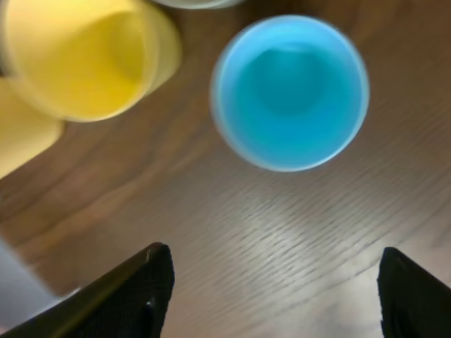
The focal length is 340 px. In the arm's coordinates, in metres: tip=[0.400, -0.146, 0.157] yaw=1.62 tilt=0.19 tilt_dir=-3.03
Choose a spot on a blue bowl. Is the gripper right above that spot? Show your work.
Blue bowl: at (291, 79)
Where the gripper would land: (274, 143)
Error right in the picture ≈ 0.012 m
Error up in the picture ≈ 0.048 m
Picture right, in the arm's axes = (cos(yaw), sin(yaw)) = (cos(1.62), sin(1.62)) = (-0.049, 0.999)
Picture up, in the arm's axes = (-sin(yaw), cos(yaw)) = (-0.999, -0.049)
Move = error right · picture right + error up · picture up = 0.012 · (-0.049, 0.999) + 0.048 · (-0.999, -0.049) = (-0.049, 0.010) m
Target = tip + move = (0.400, -0.146) + (-0.049, 0.010) = (0.351, -0.136) m
Length of the move = √((-0.049)² + 0.010²) = 0.050 m
Lined up (within 0.02 m)? 0.050 ≥ 0.02, so no
